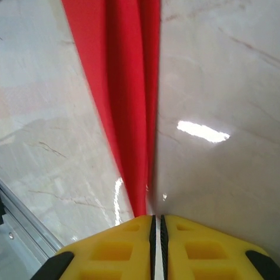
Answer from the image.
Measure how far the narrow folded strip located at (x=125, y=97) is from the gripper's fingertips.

5 centimeters from the fingertips.

